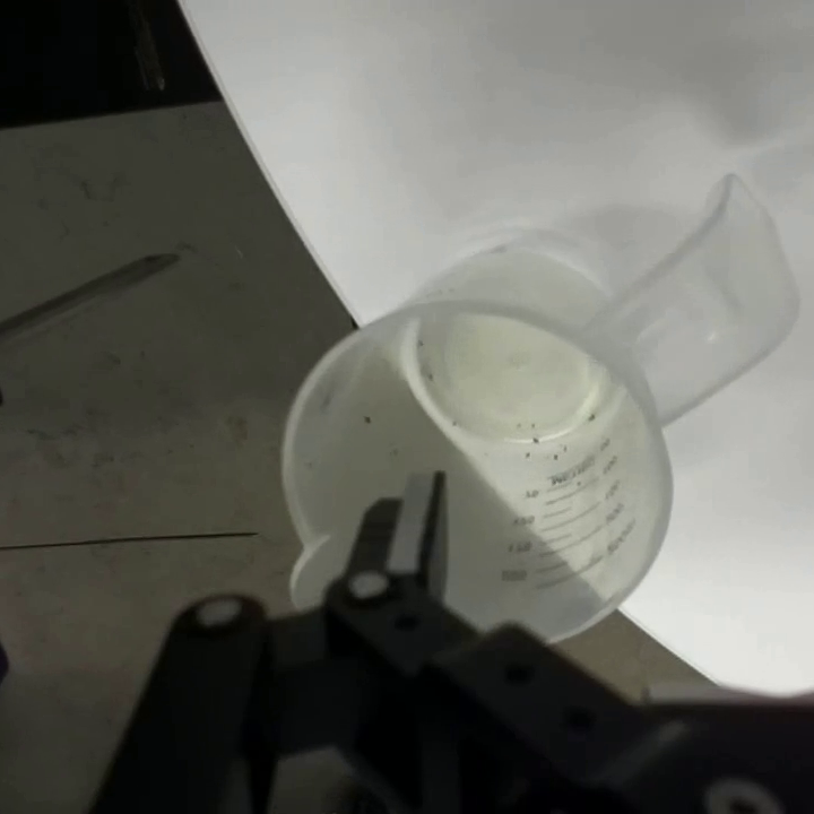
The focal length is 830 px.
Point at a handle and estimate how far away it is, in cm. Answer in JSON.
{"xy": [707, 312], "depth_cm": 24.3}
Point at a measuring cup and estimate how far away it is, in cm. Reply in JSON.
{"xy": [516, 382], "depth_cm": 26.0}
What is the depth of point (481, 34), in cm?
22.0
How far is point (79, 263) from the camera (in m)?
1.08
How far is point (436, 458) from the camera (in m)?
0.25
